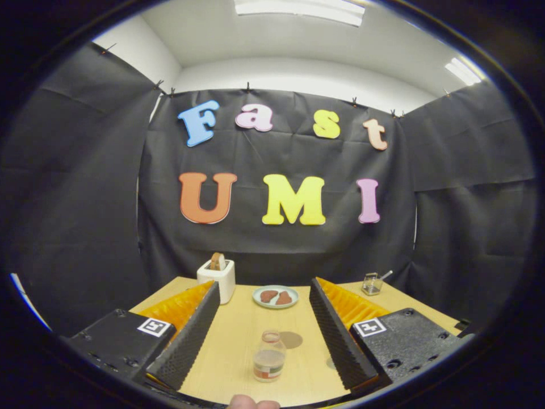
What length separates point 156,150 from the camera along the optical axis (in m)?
0.876

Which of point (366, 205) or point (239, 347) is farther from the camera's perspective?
point (366, 205)

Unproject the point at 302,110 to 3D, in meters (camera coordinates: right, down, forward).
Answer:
(0.192, -0.683, 1.029)

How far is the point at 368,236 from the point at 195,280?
988mm

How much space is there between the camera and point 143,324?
0.053 meters

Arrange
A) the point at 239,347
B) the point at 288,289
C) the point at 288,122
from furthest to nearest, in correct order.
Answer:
the point at 288,122 → the point at 288,289 → the point at 239,347

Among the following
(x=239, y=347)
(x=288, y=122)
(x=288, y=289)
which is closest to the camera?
(x=239, y=347)

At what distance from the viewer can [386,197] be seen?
3.376 feet

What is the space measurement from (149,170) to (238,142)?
21.05 inches

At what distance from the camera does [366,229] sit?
0.976 metres

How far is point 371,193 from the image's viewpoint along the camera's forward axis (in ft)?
3.266

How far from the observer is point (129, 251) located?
73.2cm

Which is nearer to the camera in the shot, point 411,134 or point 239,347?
point 239,347

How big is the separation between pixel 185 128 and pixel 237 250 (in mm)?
872

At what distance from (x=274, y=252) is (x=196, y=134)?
88.0cm

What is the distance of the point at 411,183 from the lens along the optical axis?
1.040 meters

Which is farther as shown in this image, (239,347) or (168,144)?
(168,144)

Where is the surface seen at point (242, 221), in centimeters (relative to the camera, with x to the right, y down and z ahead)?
(-15.1, 9.8, 91.2)

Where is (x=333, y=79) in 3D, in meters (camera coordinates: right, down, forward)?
(0.530, -1.229, 1.178)

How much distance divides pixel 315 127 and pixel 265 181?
0.503m

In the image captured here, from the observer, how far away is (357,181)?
39.21 inches

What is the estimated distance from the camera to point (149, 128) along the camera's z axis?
876mm

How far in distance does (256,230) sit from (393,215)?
0.861m
